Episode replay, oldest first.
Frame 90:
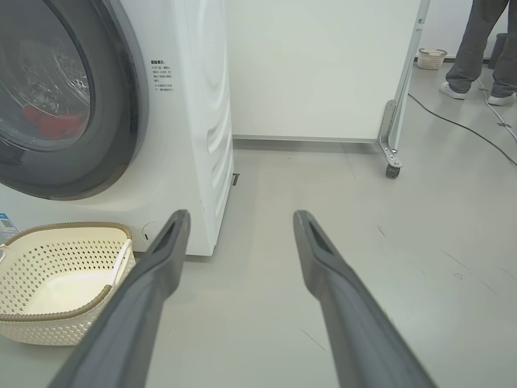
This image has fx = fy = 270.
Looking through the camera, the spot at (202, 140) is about 20.0 inches away.
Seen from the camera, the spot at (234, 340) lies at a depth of 19.0 inches.
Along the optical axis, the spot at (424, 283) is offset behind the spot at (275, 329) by 3.8 inches.
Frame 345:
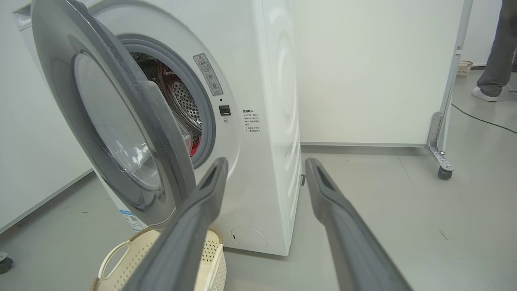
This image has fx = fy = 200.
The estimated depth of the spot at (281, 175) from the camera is 18.2 inches.
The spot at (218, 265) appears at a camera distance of 17.6 inches.
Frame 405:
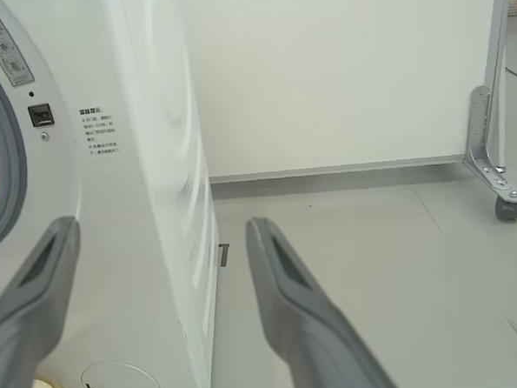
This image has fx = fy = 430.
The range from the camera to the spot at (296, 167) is 41.4 inches.
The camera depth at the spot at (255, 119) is 39.0 inches.
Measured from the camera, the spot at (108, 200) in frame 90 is 21.3 inches away.
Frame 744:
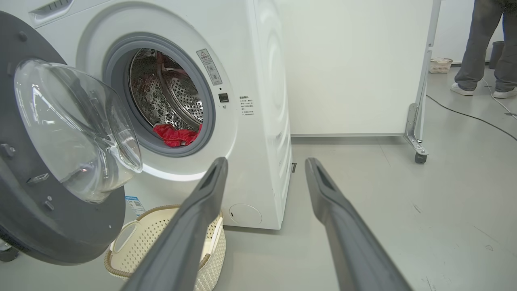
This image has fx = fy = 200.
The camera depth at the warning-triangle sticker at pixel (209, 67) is 17.2 inches.
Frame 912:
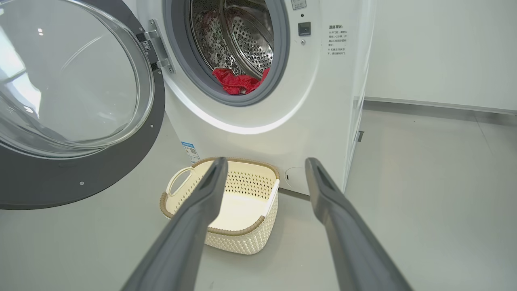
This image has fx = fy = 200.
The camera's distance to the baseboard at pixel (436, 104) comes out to 31.3 inches.
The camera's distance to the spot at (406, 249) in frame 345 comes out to 21.3 inches.
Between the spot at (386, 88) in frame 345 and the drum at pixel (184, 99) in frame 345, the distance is 30.7 inches.
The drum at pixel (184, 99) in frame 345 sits 18.3 inches from the camera.
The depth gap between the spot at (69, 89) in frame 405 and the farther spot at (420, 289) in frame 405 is 17.4 inches.
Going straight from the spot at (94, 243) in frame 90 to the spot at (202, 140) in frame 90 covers 13.9 inches.
